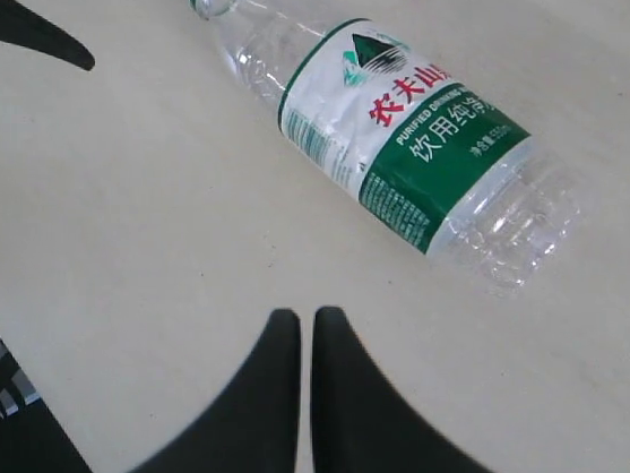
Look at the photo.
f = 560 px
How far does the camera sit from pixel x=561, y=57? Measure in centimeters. 25.7 centimeters
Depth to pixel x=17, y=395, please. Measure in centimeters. 37.2 centimeters
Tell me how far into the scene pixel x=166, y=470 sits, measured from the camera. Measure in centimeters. 6.4 centimeters
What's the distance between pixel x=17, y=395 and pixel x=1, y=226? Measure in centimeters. 11.1 centimeters
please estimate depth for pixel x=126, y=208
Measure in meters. 0.340 meters
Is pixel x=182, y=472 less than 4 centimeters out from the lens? No
